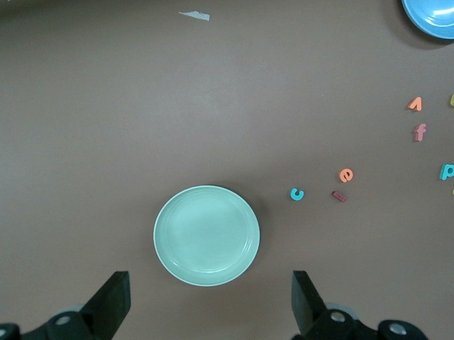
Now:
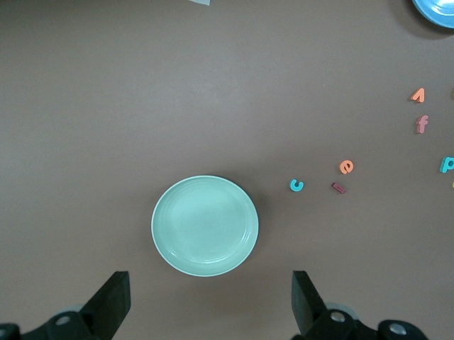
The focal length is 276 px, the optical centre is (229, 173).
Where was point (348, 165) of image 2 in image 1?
[348, 173]
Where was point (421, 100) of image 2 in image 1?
[419, 109]
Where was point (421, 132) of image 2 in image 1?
[420, 140]
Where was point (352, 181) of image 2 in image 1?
[353, 189]
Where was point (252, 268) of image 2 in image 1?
[254, 277]
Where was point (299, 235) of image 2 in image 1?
[300, 244]
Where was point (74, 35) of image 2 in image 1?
[78, 51]
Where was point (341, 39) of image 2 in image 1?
[338, 50]
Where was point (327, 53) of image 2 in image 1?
[324, 64]
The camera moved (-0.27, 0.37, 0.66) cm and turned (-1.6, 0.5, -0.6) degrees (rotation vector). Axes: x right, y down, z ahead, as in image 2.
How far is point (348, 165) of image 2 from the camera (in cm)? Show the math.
In image 1: (348, 173)
Lens distortion: small
Without the rotation = (348, 173) rotated by (1.6, -0.5, 0.6) degrees = (345, 167)
Parallax in x = 345 - 348 = -3 px, too small to triangulate
Depth ~ 52.2 cm
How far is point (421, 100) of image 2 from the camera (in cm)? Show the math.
In image 1: (419, 109)
Lens distortion: small
Without the rotation = (419, 109) rotated by (1.6, -0.5, 0.6) degrees = (417, 103)
Parallax in x = 417 - 421 = -4 px, too small to triangulate
Depth ~ 50.8 cm
